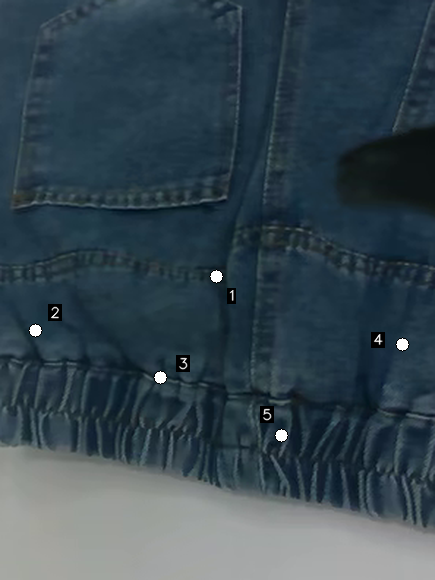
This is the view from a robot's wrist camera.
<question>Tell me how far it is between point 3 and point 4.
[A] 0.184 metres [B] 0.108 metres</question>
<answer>B</answer>
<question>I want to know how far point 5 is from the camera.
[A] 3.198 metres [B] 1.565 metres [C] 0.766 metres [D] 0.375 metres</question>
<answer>D</answer>
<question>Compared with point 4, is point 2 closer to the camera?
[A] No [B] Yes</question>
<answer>A</answer>
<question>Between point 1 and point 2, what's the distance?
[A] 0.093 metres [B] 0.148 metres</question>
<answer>A</answer>
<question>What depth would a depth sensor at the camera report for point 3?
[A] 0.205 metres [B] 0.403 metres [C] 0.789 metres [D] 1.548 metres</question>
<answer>B</answer>
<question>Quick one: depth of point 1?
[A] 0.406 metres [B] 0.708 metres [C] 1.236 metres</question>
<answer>A</answer>
